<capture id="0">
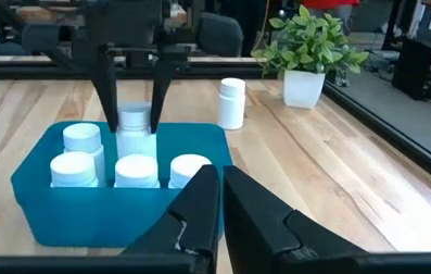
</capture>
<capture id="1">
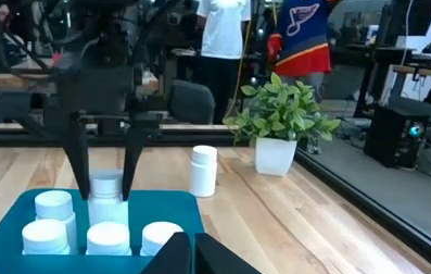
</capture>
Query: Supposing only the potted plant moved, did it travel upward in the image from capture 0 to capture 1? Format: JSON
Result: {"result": "no"}
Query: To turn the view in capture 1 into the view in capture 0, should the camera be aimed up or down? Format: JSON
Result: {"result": "down"}
